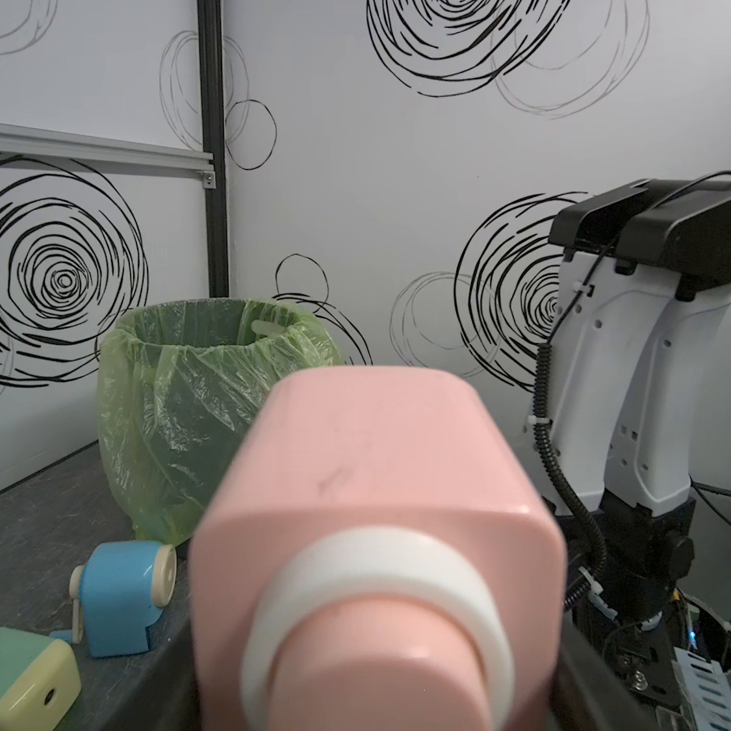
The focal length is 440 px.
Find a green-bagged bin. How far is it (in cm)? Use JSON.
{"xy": [185, 425], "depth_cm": 37.8}
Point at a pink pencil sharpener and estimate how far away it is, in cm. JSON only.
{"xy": [373, 492], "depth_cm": 6.7}
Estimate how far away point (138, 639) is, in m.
0.074
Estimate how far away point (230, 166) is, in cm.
87.2
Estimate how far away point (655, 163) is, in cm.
61.6
